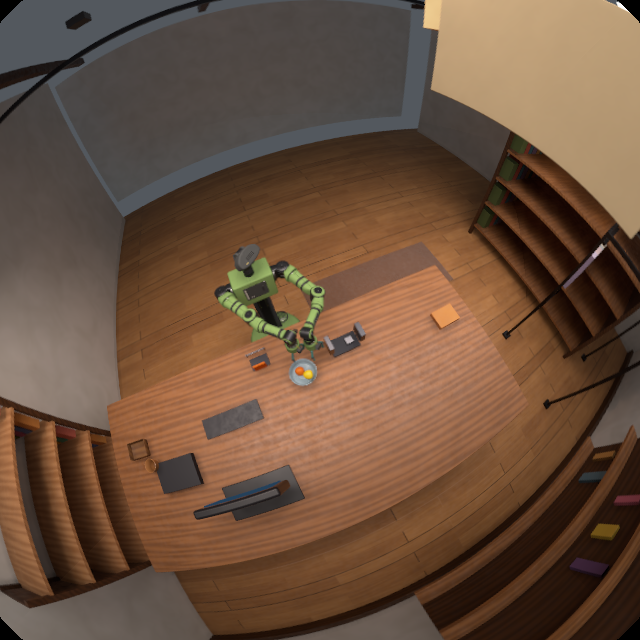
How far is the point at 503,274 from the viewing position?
119.89 inches

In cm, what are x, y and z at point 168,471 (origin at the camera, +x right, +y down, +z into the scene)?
(-100.8, 100.8, 134.7)

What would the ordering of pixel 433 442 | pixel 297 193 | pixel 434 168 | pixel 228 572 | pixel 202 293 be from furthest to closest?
pixel 434 168 → pixel 297 193 → pixel 202 293 → pixel 228 572 → pixel 433 442

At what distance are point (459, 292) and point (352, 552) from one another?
121.52 inches

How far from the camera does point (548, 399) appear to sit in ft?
7.237

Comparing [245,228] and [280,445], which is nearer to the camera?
[280,445]

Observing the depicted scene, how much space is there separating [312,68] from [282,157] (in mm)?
2499

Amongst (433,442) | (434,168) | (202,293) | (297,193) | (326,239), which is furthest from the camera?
(434,168)

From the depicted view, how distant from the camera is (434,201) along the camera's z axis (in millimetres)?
3771

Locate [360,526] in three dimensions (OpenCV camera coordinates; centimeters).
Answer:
(36.6, 186.6, 184.9)

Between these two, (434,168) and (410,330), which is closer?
(410,330)

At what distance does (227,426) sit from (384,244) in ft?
9.372

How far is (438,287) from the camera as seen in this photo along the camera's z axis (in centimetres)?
197.2

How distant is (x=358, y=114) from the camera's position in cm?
546.2

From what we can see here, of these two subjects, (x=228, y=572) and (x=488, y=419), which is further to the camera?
(x=228, y=572)

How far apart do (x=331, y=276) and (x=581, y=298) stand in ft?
10.642

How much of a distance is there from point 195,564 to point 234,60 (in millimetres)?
7260

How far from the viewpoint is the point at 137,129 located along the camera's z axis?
3.524m

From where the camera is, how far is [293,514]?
1280mm

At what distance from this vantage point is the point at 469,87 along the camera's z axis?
0.172 m

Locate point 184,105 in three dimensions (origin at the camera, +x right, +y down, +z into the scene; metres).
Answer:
(-2.806, -4.442, 3.650)

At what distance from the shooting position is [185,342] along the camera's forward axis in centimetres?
278.8

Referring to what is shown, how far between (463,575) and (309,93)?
7821 millimetres
